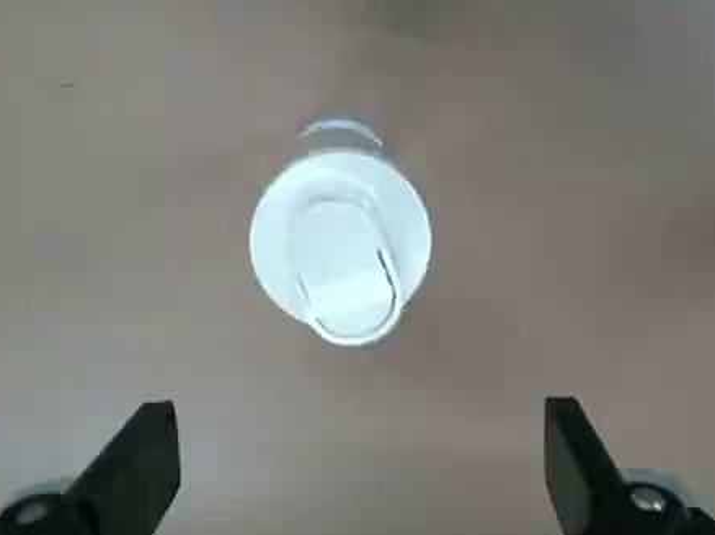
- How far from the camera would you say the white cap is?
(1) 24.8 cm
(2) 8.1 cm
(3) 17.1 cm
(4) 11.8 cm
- 3
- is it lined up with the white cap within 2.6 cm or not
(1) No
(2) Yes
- 1
